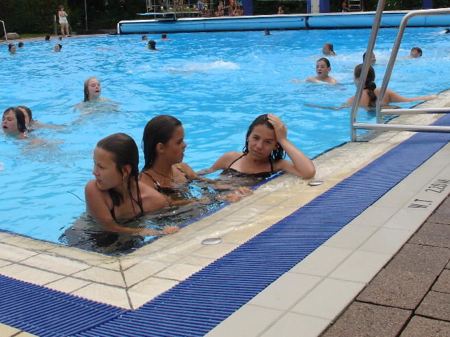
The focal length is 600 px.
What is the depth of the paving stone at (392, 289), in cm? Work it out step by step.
Opposite edges: (357, 298), (437, 274)
Actual size: about 32.2 cm
Size in pixels = sqrt((437 - 357)^2 + (298 - 274)^2) = 84 px
Distance = focal length * actual size / size in pixels = 600 * 32.2 / 84 = 230.0 cm
